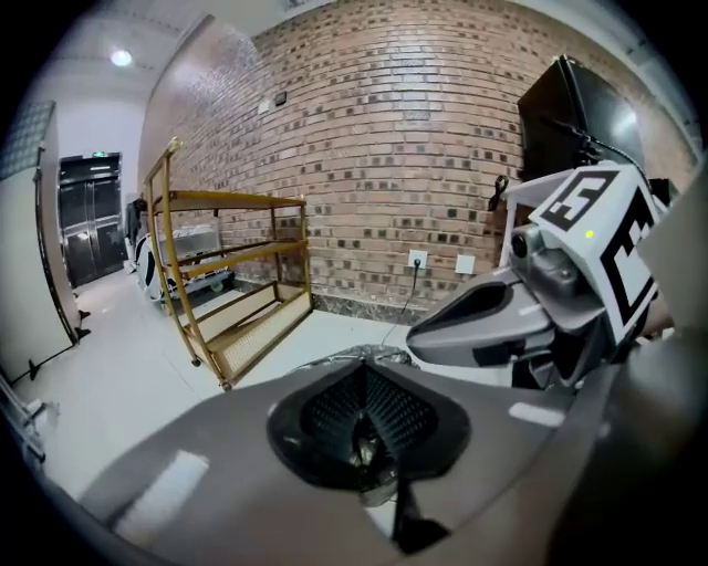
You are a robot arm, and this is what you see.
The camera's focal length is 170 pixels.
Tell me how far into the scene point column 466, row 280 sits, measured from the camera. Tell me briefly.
Roughly 76.9 cm from the viewpoint.

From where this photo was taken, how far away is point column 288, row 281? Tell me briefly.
Close to 106.2 cm.

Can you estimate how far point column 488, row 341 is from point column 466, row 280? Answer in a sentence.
That's roughly 83.2 cm.

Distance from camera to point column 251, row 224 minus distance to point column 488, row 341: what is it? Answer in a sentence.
It's 95.2 cm farther away.

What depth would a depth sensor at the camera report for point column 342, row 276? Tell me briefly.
Roughly 96.1 cm from the viewpoint.

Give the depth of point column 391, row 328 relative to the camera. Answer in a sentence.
Point column 391, row 328 sits about 90.2 cm away.

